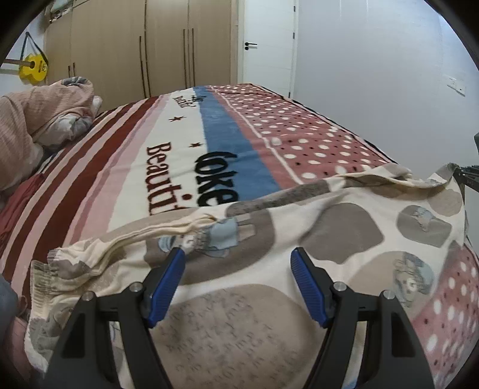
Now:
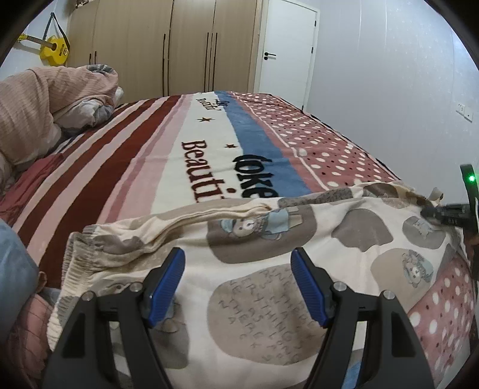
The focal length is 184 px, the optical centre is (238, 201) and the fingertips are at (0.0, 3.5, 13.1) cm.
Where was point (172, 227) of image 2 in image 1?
[113, 249]
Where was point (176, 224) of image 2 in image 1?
[115, 245]
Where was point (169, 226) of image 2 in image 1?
[109, 248]
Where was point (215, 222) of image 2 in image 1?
[153, 241]
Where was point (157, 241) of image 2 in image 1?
[102, 263]
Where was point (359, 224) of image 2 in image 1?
[338, 225]
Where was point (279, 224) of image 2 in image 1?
[225, 238]
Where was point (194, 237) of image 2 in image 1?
[134, 258]
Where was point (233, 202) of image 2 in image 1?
[176, 215]
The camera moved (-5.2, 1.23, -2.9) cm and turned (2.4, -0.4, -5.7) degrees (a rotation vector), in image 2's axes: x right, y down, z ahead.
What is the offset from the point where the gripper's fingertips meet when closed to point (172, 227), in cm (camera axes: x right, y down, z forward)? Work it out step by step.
In image 1: (113, 249)
Lens distortion: too large to triangulate
Depth ≈ 15.7 cm
Right of the camera ≈ -5.9 cm
Down from the camera ≈ 2.4 cm
Offset = (right, down, depth) - fingertips = (-5.9, 2.4, 15.7) - (0.0, 3.5, 13.1) = (-5.9, -1.1, 2.6) cm
Is that point where the fingertips would close? no
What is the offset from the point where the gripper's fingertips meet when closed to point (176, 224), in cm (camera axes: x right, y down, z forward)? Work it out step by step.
In image 1: (115, 245)
Lens distortion: too large to triangulate
Depth ≈ 15.8 cm
Right of the camera ≈ -5.6 cm
Down from the camera ≈ 2.0 cm
Offset = (right, down, depth) - fingertips = (-5.6, 2.0, 15.8) - (0.0, 3.5, 13.1) = (-5.6, -1.5, 2.7) cm
Is that point where the fingertips would close? no
